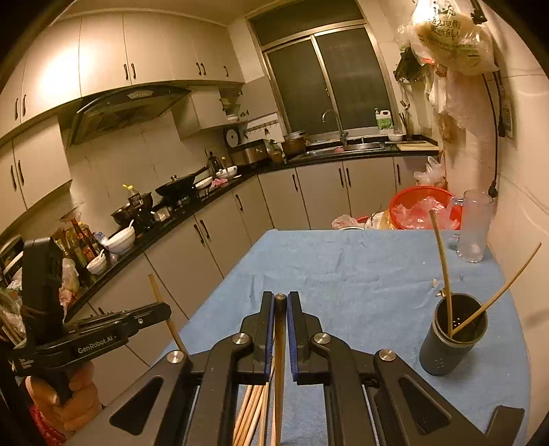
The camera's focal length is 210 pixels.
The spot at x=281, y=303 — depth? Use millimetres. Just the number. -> 111
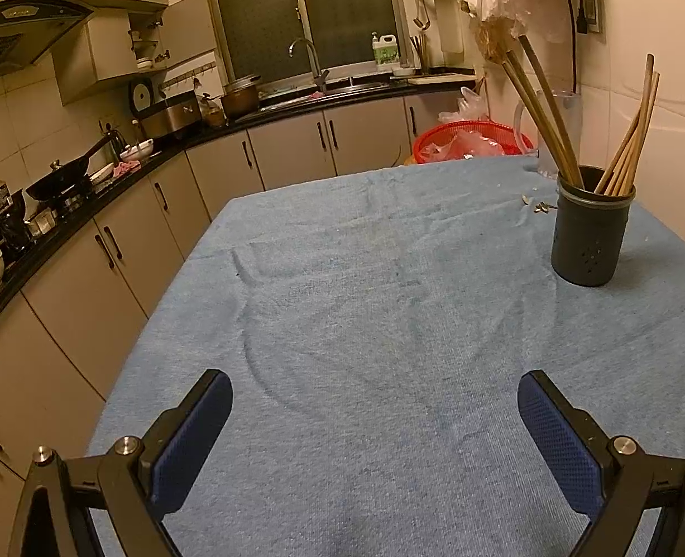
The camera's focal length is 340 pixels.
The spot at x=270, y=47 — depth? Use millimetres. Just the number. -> 1703
